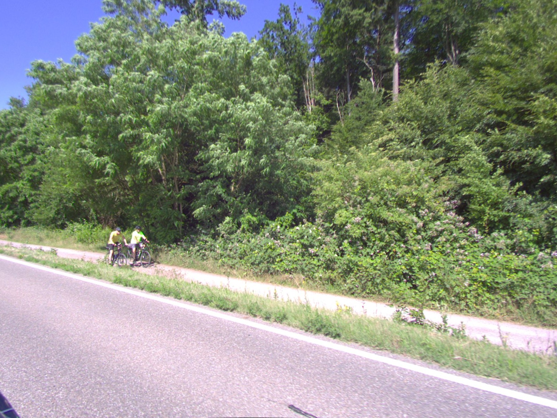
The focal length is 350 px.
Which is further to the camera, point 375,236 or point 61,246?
point 61,246

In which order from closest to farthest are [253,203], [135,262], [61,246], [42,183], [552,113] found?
[552,113], [135,262], [253,203], [61,246], [42,183]

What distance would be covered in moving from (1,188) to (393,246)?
35.5 metres

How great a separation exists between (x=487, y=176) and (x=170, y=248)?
13926mm

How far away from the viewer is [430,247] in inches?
461

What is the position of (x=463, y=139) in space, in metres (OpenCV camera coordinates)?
(6.32, -2.31, 12.38)

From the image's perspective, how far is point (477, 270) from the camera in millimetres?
9523

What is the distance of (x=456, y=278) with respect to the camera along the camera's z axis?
982 cm

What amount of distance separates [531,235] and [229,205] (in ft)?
37.8

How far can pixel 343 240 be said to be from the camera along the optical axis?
1239 centimetres

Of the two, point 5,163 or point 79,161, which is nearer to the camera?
point 79,161

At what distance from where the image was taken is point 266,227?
641 inches

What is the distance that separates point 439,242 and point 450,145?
4542mm

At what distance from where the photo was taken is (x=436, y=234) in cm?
1166

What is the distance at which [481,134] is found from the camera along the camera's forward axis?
13.4m

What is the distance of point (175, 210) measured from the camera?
1815 cm

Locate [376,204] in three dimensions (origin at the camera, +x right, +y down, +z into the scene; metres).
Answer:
(3.37, -0.16, 12.27)

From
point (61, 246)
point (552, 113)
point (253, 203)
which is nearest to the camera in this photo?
point (552, 113)

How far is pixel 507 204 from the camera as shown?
38.1 ft

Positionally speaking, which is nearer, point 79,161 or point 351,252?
point 351,252

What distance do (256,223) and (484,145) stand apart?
948 centimetres

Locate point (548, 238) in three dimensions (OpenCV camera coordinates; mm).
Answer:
(8149, 866, 11162)

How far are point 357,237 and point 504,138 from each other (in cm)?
601
